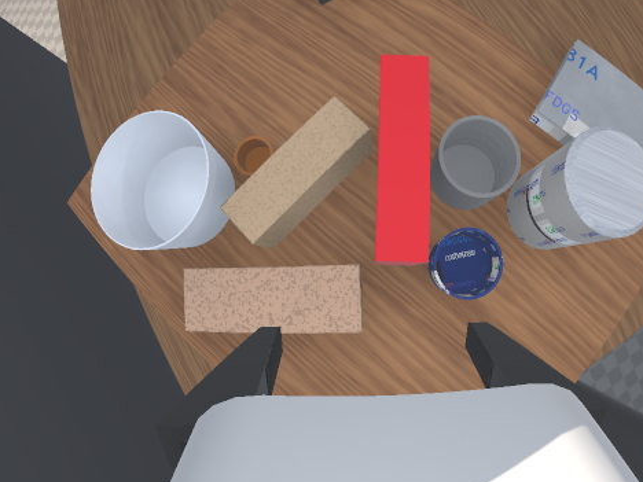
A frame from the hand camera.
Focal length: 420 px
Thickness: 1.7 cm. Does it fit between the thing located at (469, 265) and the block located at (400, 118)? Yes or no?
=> No
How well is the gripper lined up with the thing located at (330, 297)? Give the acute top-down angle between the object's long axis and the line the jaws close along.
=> ~1°
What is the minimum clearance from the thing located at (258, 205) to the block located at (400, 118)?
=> ~0.6 cm
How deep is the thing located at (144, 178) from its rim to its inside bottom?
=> ~7.0 cm
